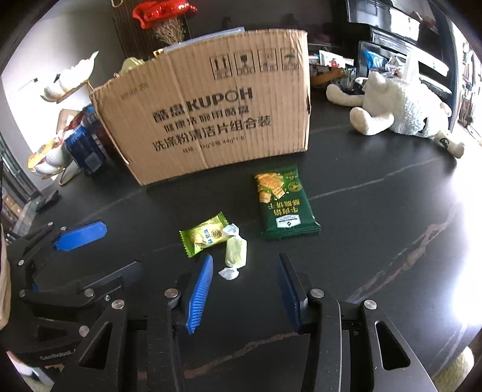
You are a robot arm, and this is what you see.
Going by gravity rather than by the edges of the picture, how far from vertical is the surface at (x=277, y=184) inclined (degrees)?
~87°.
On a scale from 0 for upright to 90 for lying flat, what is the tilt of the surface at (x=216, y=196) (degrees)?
~90°.
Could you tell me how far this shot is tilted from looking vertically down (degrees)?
~41°.
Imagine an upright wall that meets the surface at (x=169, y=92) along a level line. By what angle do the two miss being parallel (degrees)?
~1°.
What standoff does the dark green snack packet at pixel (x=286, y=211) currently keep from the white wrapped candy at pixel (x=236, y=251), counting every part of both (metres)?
~0.017 meters.
